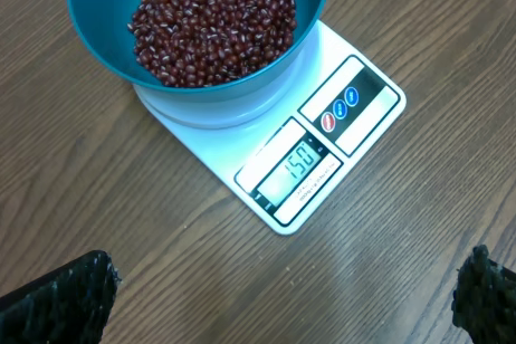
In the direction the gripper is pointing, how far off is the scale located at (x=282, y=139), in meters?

Roughly 0.184 m

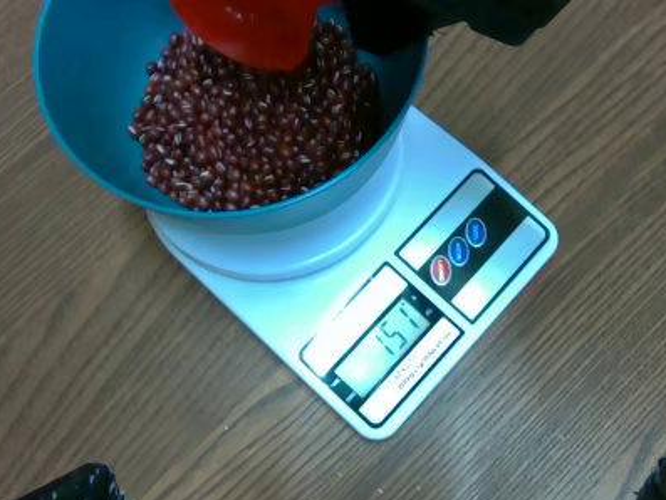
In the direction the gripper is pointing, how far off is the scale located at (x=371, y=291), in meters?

Roughly 0.185 m

